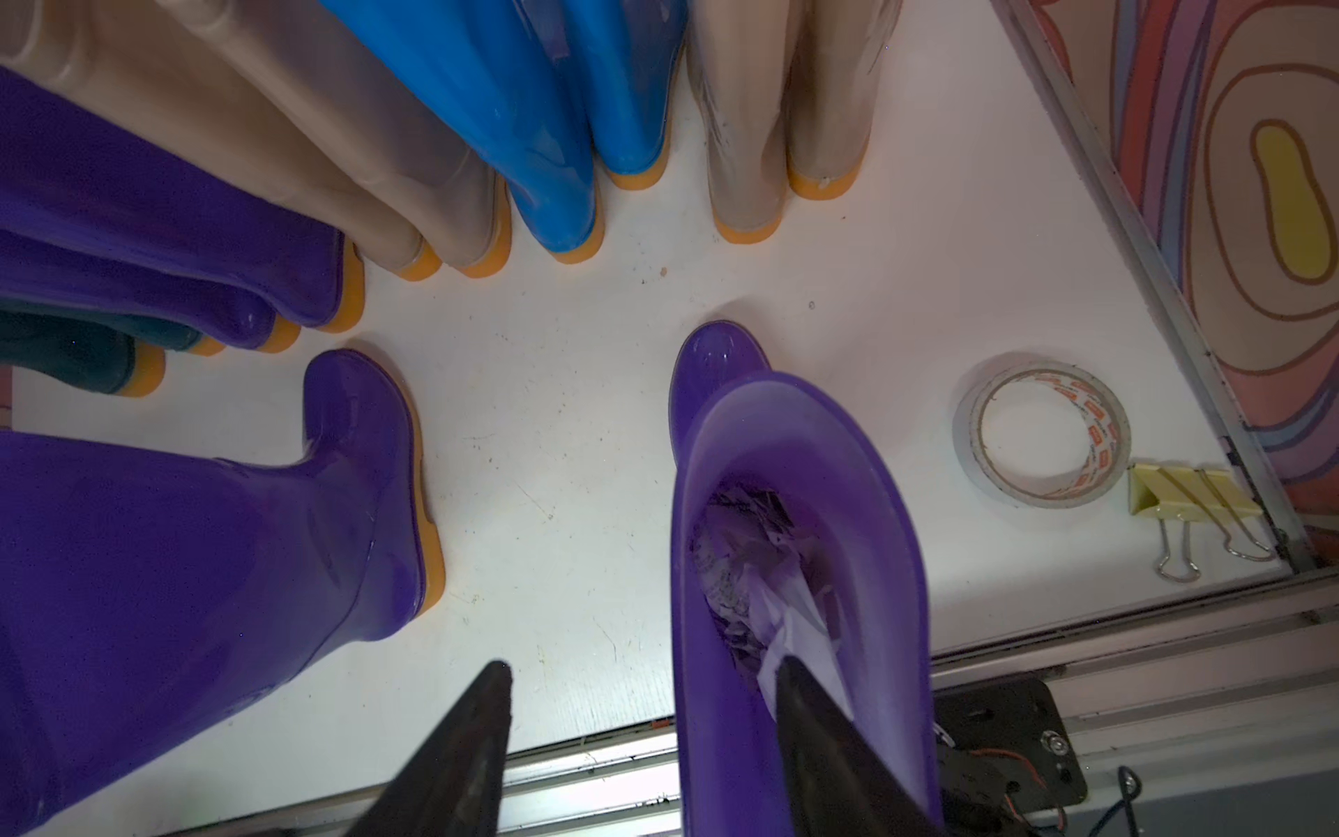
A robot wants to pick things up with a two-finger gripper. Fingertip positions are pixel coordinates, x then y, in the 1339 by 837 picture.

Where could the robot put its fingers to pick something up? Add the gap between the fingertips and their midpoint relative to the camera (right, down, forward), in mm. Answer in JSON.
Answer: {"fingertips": [[1000, 356], [1015, 400]], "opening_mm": 32, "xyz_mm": [260, -27, 336]}

